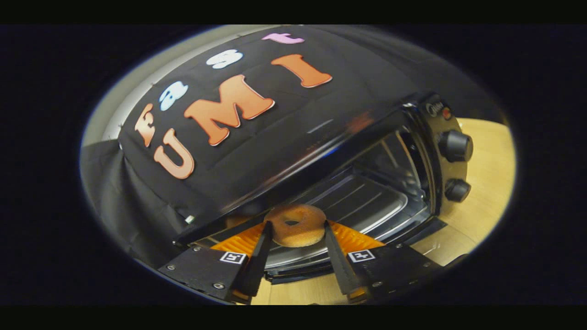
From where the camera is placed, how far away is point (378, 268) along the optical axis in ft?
0.171

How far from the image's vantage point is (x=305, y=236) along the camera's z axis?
0.122 meters

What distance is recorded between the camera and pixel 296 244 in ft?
0.400

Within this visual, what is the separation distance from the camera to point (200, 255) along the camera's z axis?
0.061 meters

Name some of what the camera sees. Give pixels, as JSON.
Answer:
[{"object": "tray", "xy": [362, 206]}, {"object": "open oven", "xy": [389, 183]}, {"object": "donut", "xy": [297, 226]}]

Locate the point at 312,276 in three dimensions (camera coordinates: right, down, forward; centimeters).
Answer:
(1.8, 14.6, 13.8)

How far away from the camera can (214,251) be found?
0.068 metres

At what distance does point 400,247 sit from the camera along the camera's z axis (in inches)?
2.62

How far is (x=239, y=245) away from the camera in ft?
0.293

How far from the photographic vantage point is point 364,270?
0.053m
